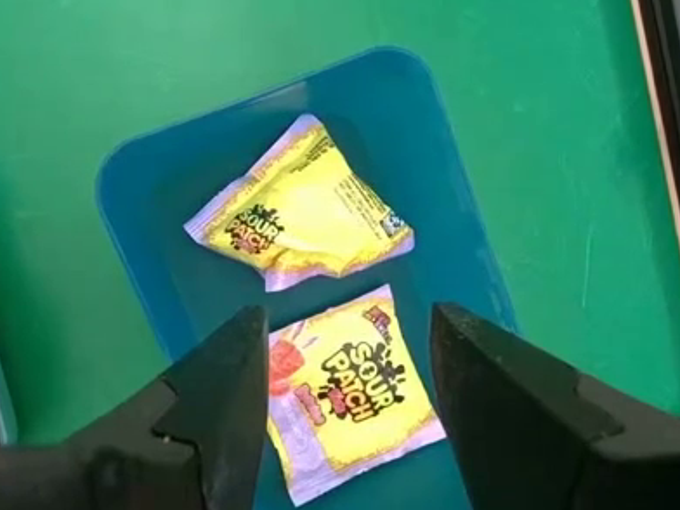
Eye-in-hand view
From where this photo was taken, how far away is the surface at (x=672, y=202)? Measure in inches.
The surface at (x=672, y=202) sits 12.5 in from the camera.
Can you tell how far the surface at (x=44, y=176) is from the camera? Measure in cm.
The camera sees the surface at (x=44, y=176) at a depth of 23.0 cm.
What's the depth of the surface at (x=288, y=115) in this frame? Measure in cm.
The surface at (x=288, y=115) lies at roughly 23.4 cm from the camera.
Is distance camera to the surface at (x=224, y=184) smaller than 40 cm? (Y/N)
Y
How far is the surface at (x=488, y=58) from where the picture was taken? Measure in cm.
The camera sees the surface at (x=488, y=58) at a depth of 28.3 cm.
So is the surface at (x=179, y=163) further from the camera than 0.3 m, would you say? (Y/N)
N
